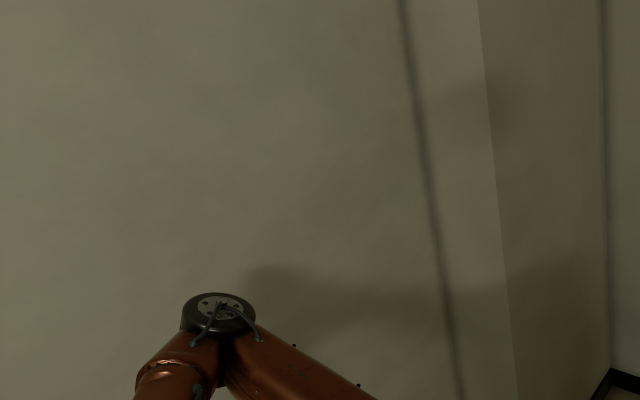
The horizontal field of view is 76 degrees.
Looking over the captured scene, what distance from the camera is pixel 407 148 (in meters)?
1.11

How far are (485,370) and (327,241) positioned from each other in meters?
0.71

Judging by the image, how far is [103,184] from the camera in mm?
662

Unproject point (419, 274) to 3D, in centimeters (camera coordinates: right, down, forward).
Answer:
(28.8, 21.6, 119.4)

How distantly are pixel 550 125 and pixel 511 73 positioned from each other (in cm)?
26.3

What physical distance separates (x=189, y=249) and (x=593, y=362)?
1.62m

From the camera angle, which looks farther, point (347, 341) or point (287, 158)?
point (347, 341)

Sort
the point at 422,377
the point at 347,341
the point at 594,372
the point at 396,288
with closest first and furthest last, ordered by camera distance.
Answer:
the point at 347,341, the point at 396,288, the point at 422,377, the point at 594,372

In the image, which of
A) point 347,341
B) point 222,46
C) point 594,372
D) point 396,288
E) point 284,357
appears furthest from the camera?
point 594,372

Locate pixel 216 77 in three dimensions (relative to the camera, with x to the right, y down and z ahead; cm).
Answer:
(-19.2, -22.7, 76.3)

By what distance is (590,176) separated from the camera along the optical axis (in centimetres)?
139.7

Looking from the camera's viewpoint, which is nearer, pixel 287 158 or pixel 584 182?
pixel 287 158

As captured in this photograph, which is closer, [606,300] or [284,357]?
[284,357]

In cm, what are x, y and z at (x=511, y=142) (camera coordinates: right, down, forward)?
(48.7, -14.6, 104.8)

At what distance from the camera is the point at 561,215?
1278 millimetres

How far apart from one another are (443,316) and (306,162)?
719mm

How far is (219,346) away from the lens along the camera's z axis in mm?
520

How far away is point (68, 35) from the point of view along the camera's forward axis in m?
0.61

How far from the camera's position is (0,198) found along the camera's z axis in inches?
22.91

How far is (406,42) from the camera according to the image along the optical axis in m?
1.07

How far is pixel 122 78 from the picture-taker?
2.183ft

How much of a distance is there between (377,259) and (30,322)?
0.74 m

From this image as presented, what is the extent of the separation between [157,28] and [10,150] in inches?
11.58
